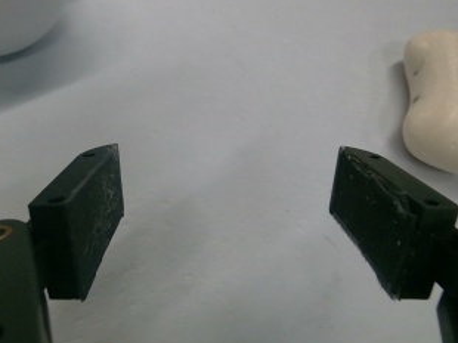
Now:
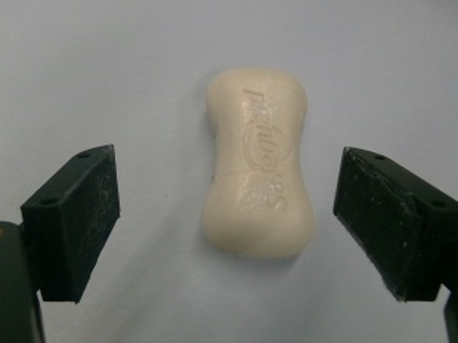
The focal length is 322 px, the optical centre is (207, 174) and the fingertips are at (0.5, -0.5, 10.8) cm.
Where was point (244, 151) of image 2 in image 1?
out of view
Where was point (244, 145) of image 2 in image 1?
out of view
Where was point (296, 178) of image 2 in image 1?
out of view
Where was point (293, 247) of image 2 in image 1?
out of view
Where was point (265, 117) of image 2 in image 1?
out of view
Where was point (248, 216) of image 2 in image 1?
out of view
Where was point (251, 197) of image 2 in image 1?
out of view
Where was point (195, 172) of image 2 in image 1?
[384, 103]
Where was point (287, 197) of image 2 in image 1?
out of view
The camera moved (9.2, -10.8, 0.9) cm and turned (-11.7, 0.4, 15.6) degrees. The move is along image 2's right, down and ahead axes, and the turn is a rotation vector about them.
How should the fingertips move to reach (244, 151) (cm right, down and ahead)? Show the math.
In image 1: out of view, so can't triangulate
Depth ≈ 14.3 cm
Right of the camera = (x - centre x) * depth / focal length = (244 - 207) * 14.3 / 322 = 1.6 cm
Down from the camera = (y - centre y) * depth / focal length = (151 - 174) * 14.3 / 322 = -1.0 cm
Offset = (right, down, depth) - fingertips = (1.6, -1.0, 14.3) - (0.5, -0.5, 10.8) = (1.1, -0.5, 3.5) cm
Between the fingers? no
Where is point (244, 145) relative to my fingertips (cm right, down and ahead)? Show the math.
In image 1: out of view, so can't triangulate
Depth ≈ 14.4 cm
Right of the camera = (x - centre x) * depth / focal length = (244 - 207) * 14.4 / 322 = 1.7 cm
Down from the camera = (y - centre y) * depth / focal length = (145 - 174) * 14.4 / 322 = -1.3 cm
Offset = (right, down, depth) - fingertips = (1.7, -1.3, 14.4) - (0.5, -0.5, 10.8) = (1.2, -0.8, 3.6) cm
Between the fingers? no
